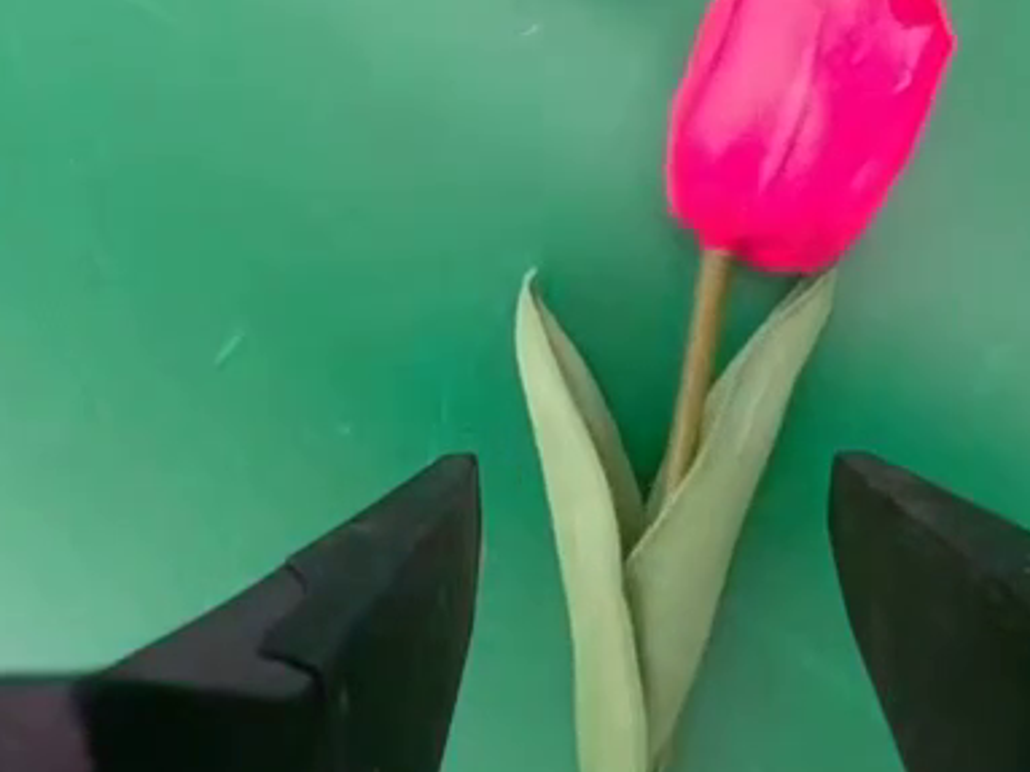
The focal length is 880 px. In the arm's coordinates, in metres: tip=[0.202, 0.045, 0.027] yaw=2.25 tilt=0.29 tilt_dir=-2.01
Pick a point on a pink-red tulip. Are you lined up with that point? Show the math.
Pink-red tulip: at (805, 92)
Where the gripper would land: (672, 447)
Gap right in the image ≈ 0.016 m
Gap up in the image ≈ 0.050 m
Image right, in the arm's axes = (cos(yaw), sin(yaw)) = (cos(2.25), sin(2.25)) = (-0.628, 0.778)
Image up, in the arm's axes = (-sin(yaw), cos(yaw)) = (-0.778, -0.628)
Move = gap right × image right + gap up × image up = 0.016 × (-0.628, 0.778) + 0.050 × (-0.778, -0.628) = (-0.049, -0.019) m
Target = tip + move = (0.202, 0.045) + (-0.049, -0.019) = (0.153, 0.026) m
Distance to move = √((-0.049)² + (-0.019)²) = 0.053 m
Lined up (within 0.02 m)? 0.053 ≥ 0.02, so no
